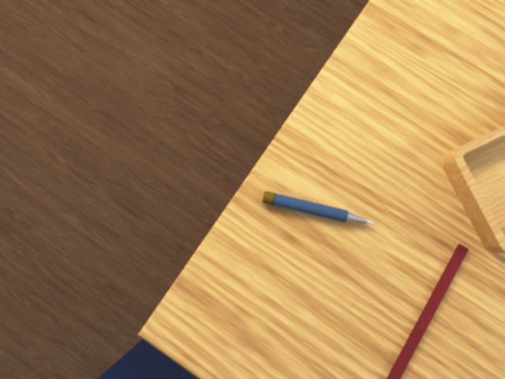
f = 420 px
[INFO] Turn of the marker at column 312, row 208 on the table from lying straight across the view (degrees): 13
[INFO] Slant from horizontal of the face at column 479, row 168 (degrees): 0
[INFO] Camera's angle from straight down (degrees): 7
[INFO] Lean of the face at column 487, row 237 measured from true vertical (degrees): 0
